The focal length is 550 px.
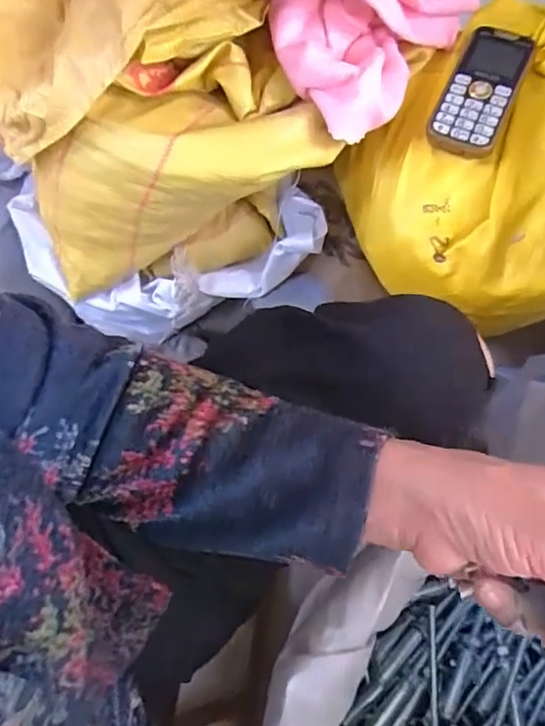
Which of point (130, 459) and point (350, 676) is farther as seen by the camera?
point (350, 676)

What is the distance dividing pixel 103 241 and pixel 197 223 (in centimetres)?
9.0

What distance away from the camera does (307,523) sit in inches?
11.75

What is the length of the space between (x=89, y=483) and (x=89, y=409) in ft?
0.142

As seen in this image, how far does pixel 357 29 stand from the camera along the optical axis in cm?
43.7

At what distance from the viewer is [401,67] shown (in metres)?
0.431

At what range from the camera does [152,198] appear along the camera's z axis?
0.470 metres

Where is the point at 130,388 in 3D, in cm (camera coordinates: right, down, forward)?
(-7.9, 1.3, 33.4)

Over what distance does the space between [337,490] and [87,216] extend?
1.184 ft

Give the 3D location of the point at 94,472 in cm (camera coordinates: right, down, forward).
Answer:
(-9.7, 5.8, 33.5)

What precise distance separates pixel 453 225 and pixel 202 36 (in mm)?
255

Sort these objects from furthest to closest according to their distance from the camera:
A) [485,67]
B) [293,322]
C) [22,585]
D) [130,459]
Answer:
[485,67]
[293,322]
[130,459]
[22,585]

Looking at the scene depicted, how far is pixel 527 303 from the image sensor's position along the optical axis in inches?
17.03

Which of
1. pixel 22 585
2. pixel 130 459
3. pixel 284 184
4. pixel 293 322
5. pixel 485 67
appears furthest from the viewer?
pixel 284 184

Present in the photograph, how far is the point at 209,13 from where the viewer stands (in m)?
0.403

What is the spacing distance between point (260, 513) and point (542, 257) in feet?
0.944

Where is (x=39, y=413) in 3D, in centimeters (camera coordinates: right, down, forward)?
(-12.0, 2.4, 31.5)

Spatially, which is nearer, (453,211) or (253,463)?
(253,463)

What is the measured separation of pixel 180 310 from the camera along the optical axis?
584mm

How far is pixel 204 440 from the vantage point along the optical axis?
0.316 m

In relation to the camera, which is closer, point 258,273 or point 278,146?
point 278,146

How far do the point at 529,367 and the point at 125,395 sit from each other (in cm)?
41.8

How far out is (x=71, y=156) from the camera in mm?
463
